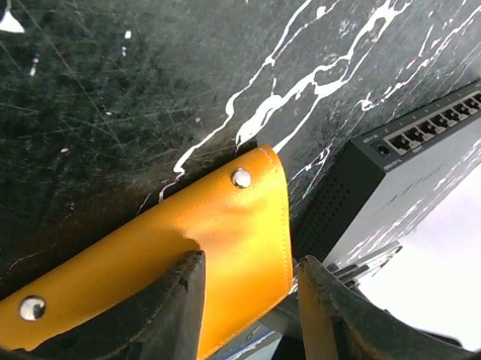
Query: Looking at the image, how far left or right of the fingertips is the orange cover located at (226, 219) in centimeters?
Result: left by 0.7
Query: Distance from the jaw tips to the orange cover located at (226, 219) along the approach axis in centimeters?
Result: 1.0
